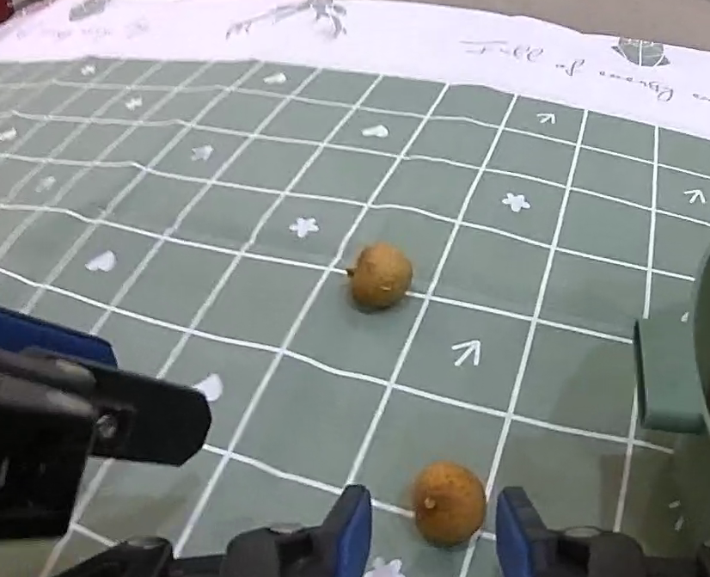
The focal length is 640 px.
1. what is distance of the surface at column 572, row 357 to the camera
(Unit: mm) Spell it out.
Two hundred fifty millimetres.
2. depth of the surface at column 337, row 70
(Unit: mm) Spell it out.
Four hundred forty-eight millimetres.
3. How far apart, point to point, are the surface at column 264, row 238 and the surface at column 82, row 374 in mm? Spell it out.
Two hundred sixteen millimetres.
